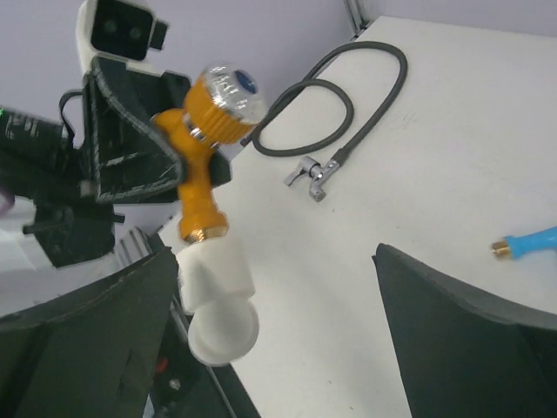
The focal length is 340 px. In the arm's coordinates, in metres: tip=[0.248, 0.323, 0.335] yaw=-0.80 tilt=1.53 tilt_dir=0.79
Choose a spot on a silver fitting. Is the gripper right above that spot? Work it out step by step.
Silver fitting: at (308, 167)
Spot straight below the gripper: (404, 381)
Offset right in the picture ≈ -0.083 m
Offset up in the picture ≈ 0.338 m
Picture right, in the arm's axes = (cos(yaw), sin(yaw)) = (cos(-0.80), sin(-0.80)) = (0.697, -0.717)
Picture up, in the arm's axes = (-sin(yaw), cos(yaw)) = (0.717, 0.697)
Move = offset right × picture right + offset up × picture up = -0.083 × (0.697, -0.717) + 0.338 × (0.717, 0.697) = (0.184, 0.295) m
New position = tip + move = (0.248, 0.323) + (0.184, 0.295) = (0.432, 0.618) m
Distance to move = √(0.184² + 0.295²) = 0.348 m
Lined up (within 0.02 m)? 0.348 ≥ 0.02, so no
